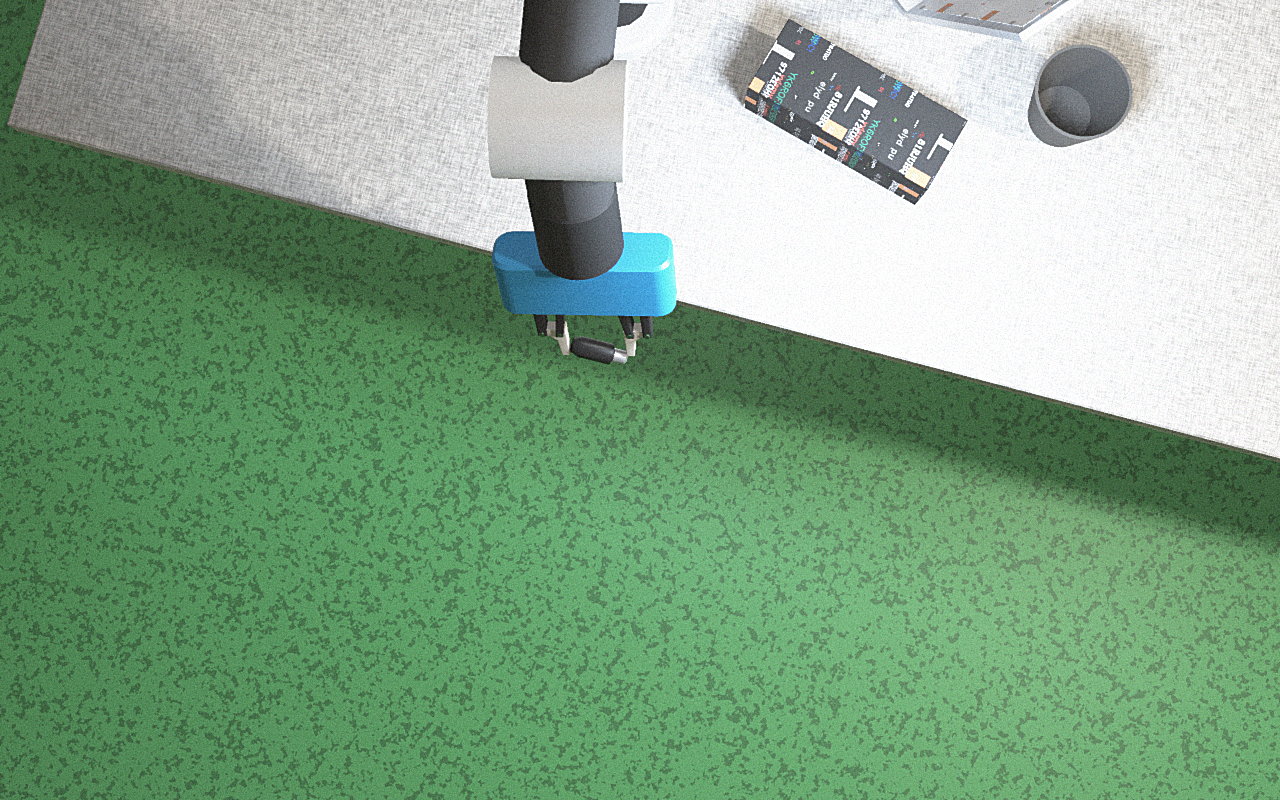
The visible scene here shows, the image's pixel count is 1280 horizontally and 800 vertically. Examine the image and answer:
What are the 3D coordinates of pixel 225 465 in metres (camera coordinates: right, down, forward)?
(-0.640, 0.101, 2.262)

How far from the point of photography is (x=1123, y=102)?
4.381 ft

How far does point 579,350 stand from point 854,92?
35.3 centimetres

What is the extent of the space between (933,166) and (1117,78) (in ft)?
0.621

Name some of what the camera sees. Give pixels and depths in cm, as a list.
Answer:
- plug (597,351): 125.9 cm

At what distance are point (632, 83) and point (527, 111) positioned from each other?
431mm

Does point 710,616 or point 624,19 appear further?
point 710,616

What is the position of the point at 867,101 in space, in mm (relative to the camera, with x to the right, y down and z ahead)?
(208, -272, 1337)

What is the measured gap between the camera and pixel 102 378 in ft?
7.462

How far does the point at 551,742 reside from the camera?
7.295ft

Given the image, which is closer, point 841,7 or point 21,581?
point 841,7

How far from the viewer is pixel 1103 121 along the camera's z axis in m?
1.365

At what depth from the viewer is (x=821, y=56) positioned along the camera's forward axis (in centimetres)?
134.1

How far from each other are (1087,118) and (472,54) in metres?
0.592

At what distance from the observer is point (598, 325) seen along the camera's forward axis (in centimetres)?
228.2

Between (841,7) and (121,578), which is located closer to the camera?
(841,7)

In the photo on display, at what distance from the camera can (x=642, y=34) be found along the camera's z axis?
137.3cm

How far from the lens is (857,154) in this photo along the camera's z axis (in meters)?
1.346
